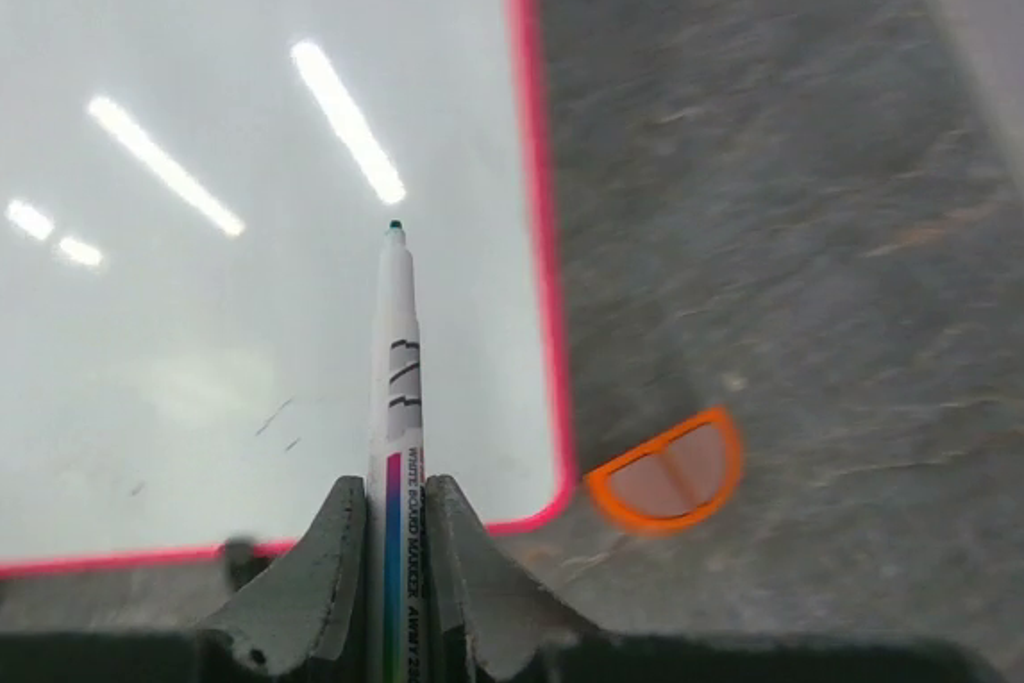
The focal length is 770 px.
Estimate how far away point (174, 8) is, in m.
0.237
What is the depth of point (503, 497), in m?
0.321
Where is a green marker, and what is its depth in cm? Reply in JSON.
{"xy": [392, 376], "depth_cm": 14.9}
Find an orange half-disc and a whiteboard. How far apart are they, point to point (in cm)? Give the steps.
Orange half-disc: at (667, 471), depth ≈ 32.0 cm
Whiteboard: at (65, 276), depth ≈ 28.8 cm
Difference in the image plane ≈ 24.8 cm
Depth difference = 32.0 - 28.8 = 3.2 cm
Total distance = √(difference in the image plane² + depth difference²) = √(24.8² + 3.2²) = 25.0 cm
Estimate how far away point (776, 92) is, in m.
0.398
